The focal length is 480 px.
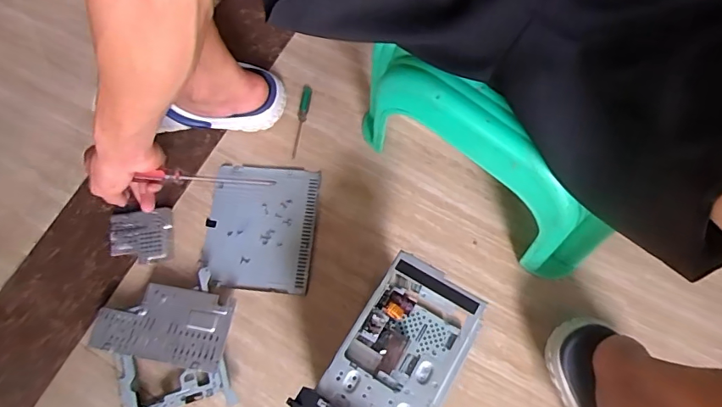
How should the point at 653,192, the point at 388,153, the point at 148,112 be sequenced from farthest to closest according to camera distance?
the point at 388,153 → the point at 148,112 → the point at 653,192

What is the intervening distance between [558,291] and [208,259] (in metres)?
0.460

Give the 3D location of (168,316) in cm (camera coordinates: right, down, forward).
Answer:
(-23.9, 14.0, 59.1)

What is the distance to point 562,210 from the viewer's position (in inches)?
17.92

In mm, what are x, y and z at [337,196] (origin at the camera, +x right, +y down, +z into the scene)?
(-32, -10, 663)

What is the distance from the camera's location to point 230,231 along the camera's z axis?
65.6 cm

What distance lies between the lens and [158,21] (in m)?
0.348

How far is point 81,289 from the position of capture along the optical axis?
63.1 centimetres

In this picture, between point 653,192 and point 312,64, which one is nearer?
point 653,192

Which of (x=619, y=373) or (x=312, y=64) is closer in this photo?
(x=619, y=373)

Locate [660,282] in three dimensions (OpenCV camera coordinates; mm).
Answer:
(379, 100, 603)

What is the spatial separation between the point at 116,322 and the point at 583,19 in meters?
0.590

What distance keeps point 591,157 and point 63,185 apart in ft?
2.220

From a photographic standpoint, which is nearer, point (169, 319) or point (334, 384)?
point (334, 384)

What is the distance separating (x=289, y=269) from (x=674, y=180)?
45.2 cm

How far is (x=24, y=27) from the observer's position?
0.869m

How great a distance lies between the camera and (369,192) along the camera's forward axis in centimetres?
66.2

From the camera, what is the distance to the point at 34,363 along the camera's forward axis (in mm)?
598

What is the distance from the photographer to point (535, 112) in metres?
0.407

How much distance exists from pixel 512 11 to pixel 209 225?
1.564 ft

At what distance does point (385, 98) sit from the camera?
1.784 ft

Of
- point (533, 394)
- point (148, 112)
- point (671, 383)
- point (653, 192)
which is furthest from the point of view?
point (533, 394)

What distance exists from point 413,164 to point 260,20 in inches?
13.14
